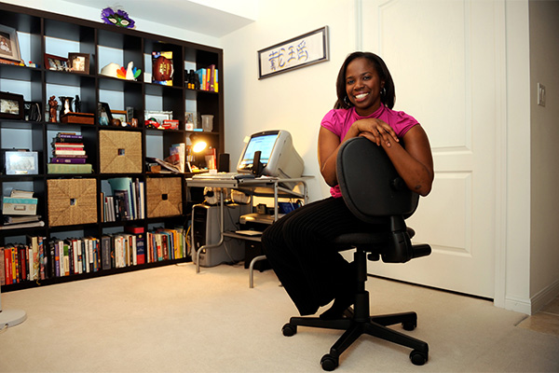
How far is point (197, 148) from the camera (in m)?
3.553
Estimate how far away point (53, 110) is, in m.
2.881
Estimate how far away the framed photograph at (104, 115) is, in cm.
306.6
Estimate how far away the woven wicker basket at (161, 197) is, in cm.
327.9
